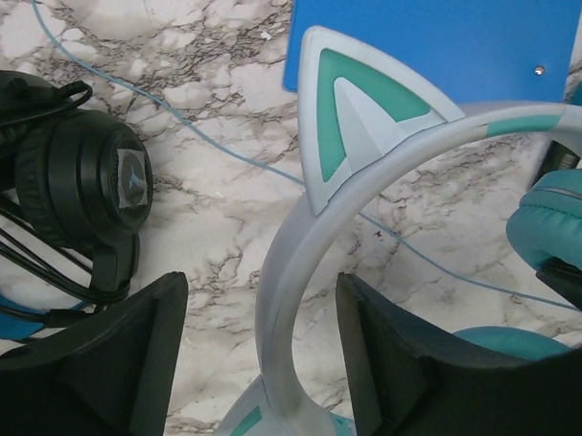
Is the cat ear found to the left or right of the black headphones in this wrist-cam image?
Right

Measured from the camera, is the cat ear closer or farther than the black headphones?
Closer

